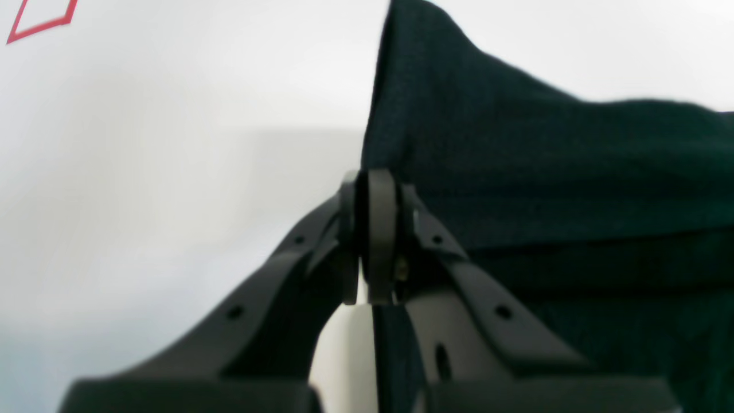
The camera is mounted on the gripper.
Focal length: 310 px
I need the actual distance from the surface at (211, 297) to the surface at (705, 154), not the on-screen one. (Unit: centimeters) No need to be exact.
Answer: 30 cm or so.
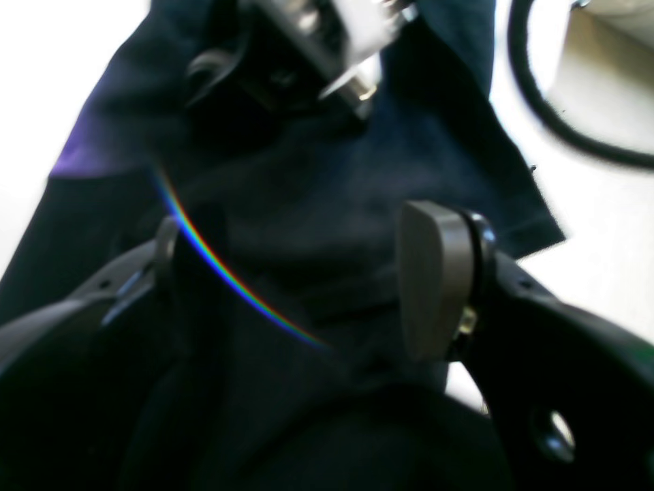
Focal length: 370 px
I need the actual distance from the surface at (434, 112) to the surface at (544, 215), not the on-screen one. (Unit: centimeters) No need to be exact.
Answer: 8 cm or so.
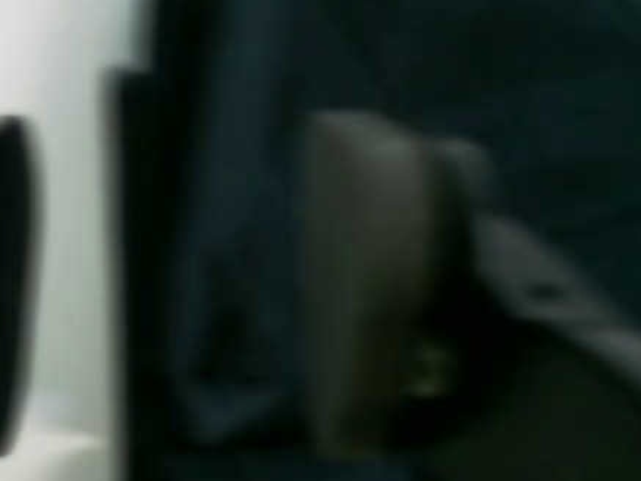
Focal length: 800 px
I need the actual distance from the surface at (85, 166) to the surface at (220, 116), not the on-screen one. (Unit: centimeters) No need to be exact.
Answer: 3 cm or so.
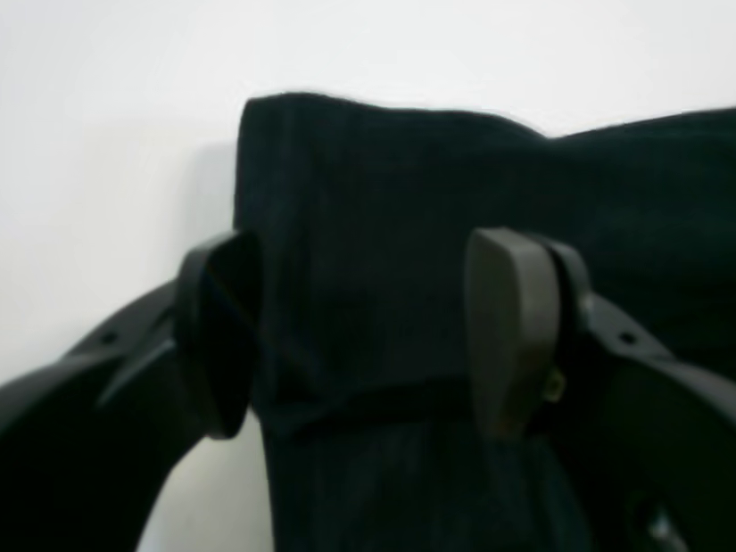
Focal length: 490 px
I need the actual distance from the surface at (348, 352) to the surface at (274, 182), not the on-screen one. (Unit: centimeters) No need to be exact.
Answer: 6 cm or so.
